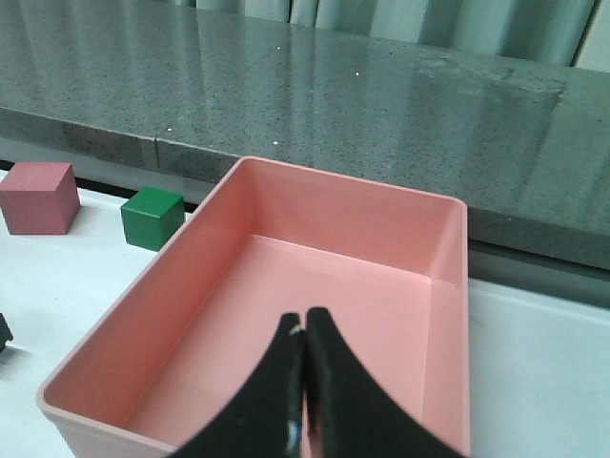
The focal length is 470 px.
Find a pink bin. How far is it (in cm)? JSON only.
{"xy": [284, 238], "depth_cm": 53.4}
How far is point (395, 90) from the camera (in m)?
0.739
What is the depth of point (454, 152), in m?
0.573
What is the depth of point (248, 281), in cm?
47.8
